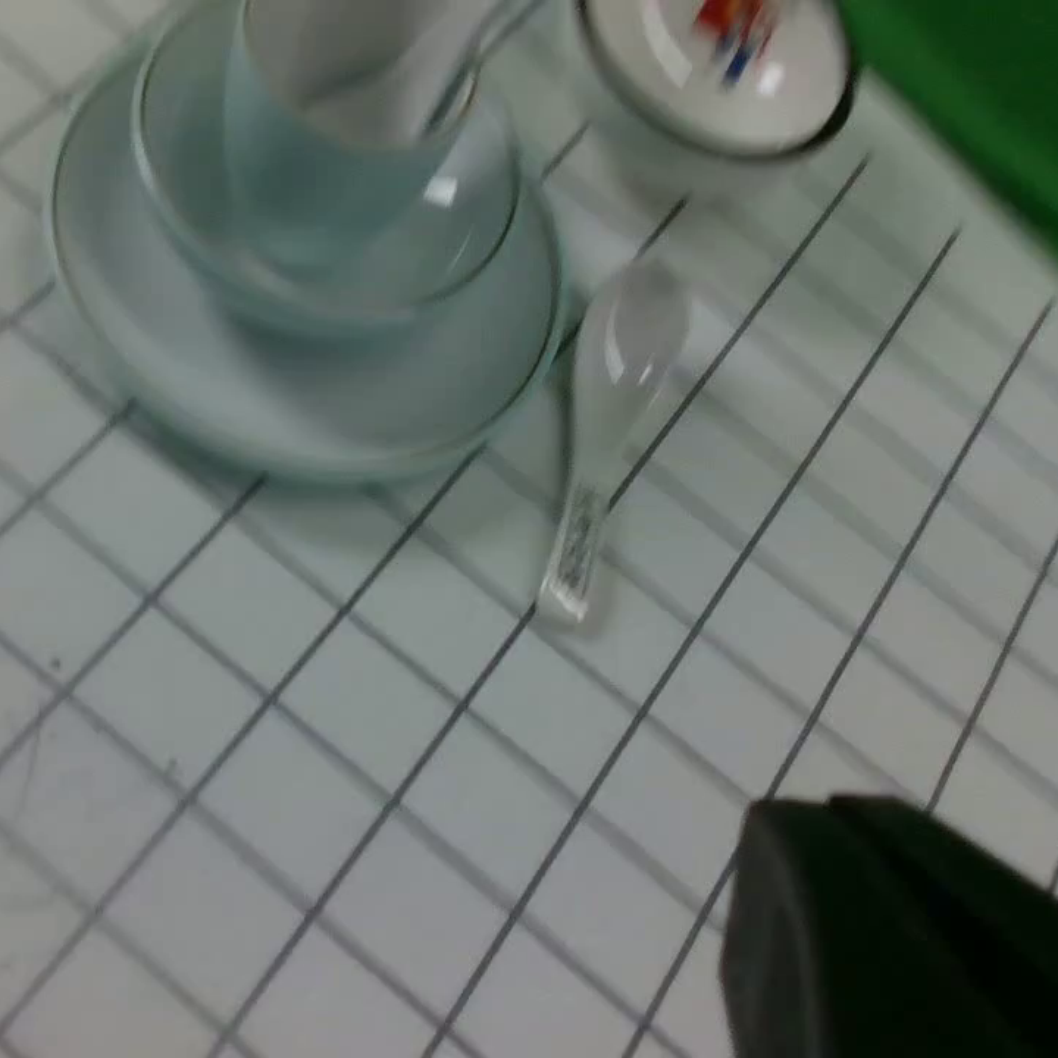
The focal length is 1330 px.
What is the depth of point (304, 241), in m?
0.421
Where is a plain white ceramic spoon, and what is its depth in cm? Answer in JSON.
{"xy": [632, 332], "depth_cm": 47.1}
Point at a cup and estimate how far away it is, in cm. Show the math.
Pixel: (325, 174)
Opposite edges: (225, 135), (459, 135)
Apparent span = 459 − 225 = 234 px
Physical span ≈ 7.1 cm
Distance from the camera = focal length × physical span ÷ apparent span = 1330 × 7.1 ÷ 234 = 40.4 cm
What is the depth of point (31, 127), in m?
0.466
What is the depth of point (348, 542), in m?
0.434
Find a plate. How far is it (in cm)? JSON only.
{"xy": [319, 409], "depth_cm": 44.0}
